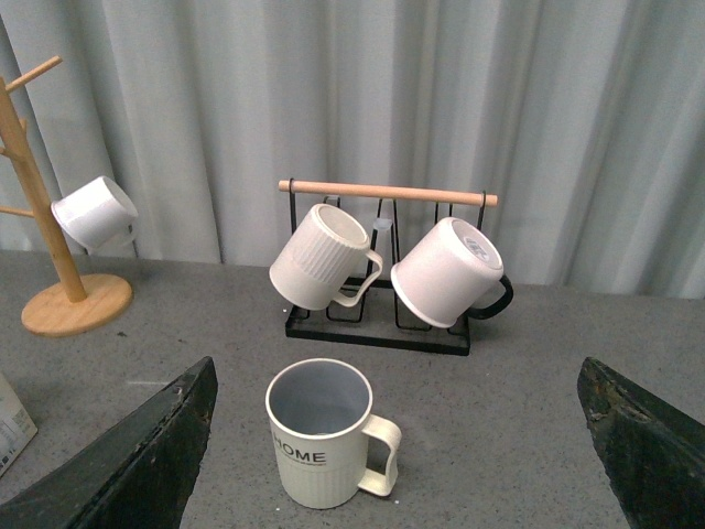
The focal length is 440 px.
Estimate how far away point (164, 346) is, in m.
0.53
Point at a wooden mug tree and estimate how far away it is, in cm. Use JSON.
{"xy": [79, 303], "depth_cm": 58.7}
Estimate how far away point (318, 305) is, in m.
0.51
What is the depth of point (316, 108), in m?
0.58
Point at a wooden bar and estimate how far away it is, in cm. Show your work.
Pixel: (320, 187)
Opposite edges: (279, 184), (496, 200)
Size in pixels = sqrt((496 - 279)^2 + (200 - 184)^2) = 218 px
True size: about 24.8 cm
Depth = focal length * true size / size in pixels = 440 * 24.8 / 218 = 50.1 cm
